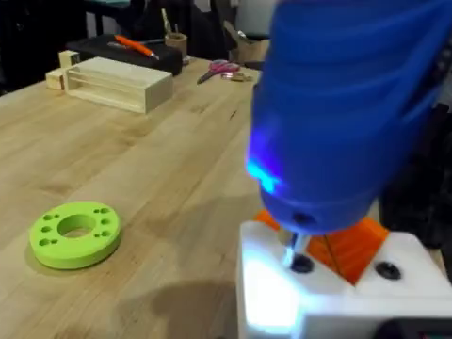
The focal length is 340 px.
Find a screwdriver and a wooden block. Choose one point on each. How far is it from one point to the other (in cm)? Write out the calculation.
Screwdriver: pixel (339, 112), depth: about 7.5 cm
Wooden block: pixel (119, 84), depth: about 66.2 cm
Gap in the image plane: about 27.8 cm
Depth gap = 66.2 - 7.5 = 58.7 cm
Straight-line distance = sqrt(gap in the image plane^2 + depth gap^2) = sqrt(27.8^2 + 58.7^2) = 65.0 cm
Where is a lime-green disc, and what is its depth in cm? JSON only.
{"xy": [74, 234], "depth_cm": 37.2}
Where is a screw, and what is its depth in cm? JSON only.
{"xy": [299, 266], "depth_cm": 11.7}
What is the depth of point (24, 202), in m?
0.41
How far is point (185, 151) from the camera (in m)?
0.55
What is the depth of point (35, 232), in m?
0.35
